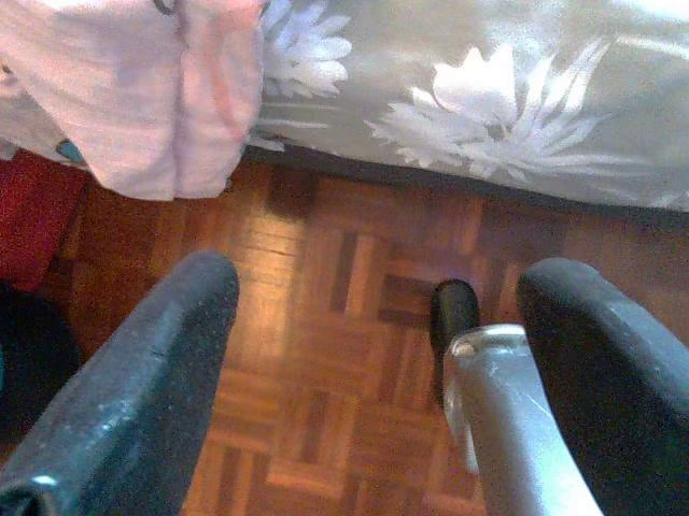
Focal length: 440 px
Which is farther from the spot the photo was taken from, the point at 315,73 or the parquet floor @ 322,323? The parquet floor @ 322,323.
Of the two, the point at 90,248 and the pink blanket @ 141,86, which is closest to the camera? The pink blanket @ 141,86.
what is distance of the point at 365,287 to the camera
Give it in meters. About 0.664 m.
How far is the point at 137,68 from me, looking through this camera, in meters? About 0.233 m.
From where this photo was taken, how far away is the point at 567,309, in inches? About 3.2 in.
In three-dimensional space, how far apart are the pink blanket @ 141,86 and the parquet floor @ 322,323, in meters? About 0.476 m.
